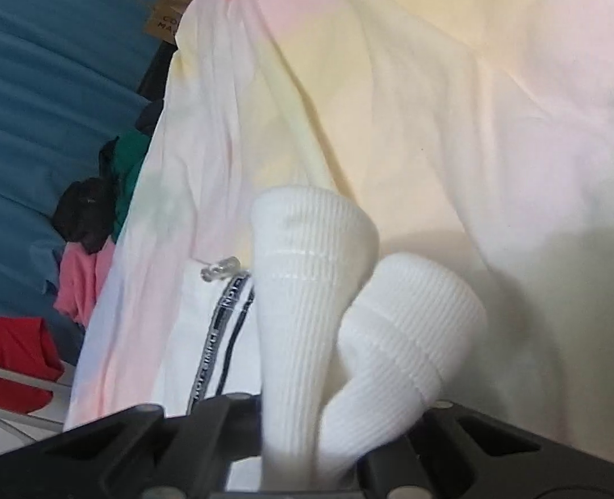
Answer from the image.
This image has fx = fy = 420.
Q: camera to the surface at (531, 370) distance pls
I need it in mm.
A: Roughly 128 mm from the viewpoint.
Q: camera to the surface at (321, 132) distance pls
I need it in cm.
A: It's roughly 26.4 cm from the lens.
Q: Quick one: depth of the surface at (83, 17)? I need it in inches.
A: About 53.1 in from the camera.
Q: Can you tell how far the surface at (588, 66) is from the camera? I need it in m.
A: It's 0.135 m away.
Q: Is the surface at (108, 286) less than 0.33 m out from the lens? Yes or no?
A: no
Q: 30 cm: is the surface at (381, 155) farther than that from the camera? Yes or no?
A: no
